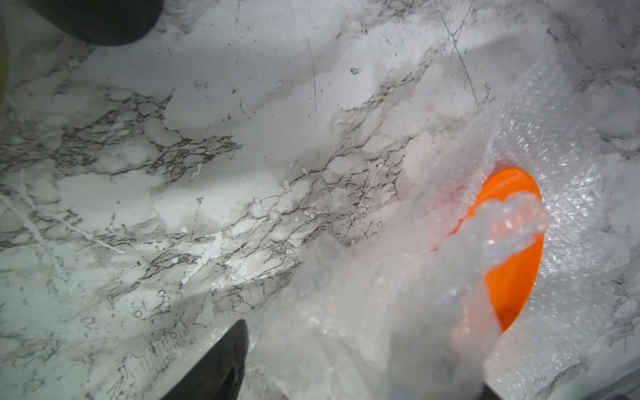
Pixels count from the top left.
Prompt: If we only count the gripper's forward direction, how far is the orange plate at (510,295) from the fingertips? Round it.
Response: Roughly 0.10 meters ahead of the tips.

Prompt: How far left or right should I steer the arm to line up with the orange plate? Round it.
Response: Estimate: 0.19 meters to the right.

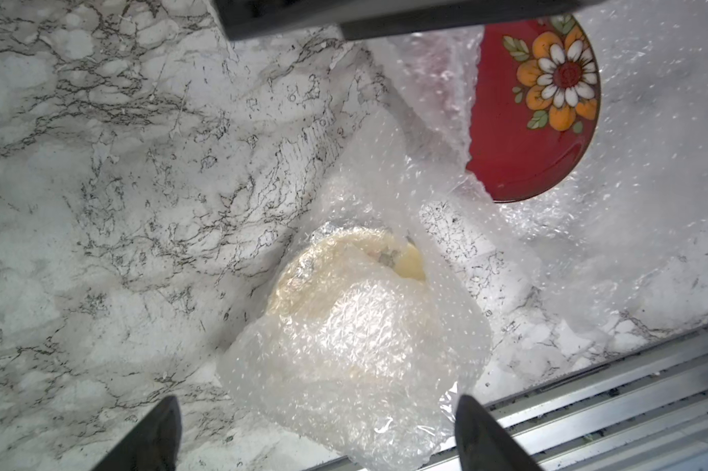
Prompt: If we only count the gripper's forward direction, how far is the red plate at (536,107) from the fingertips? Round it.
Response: Roughly 0.23 meters ahead of the tips.

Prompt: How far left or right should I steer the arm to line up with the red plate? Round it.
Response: Estimate: 0.18 meters to the right.

